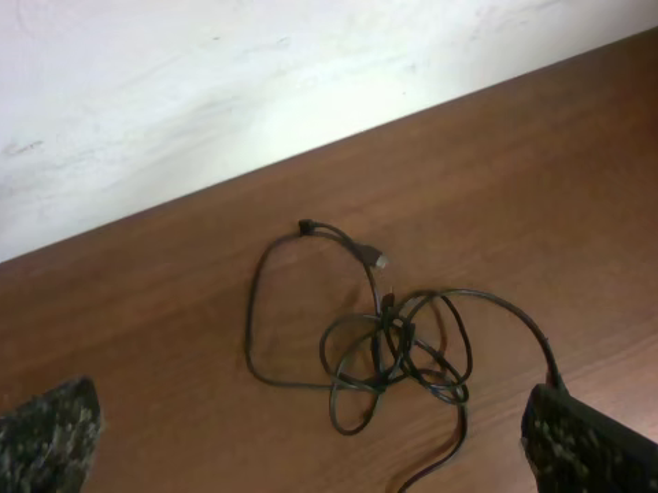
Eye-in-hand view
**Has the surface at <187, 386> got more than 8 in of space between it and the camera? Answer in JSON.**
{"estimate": true}

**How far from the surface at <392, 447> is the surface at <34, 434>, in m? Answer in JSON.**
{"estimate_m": 0.466}

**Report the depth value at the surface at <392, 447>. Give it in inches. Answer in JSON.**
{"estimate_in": 19.0}

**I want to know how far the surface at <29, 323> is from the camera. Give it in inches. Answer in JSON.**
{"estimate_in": 20.8}

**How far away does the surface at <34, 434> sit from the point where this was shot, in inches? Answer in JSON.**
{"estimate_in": 2.8}

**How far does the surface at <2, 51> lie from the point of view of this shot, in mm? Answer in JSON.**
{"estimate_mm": 339}

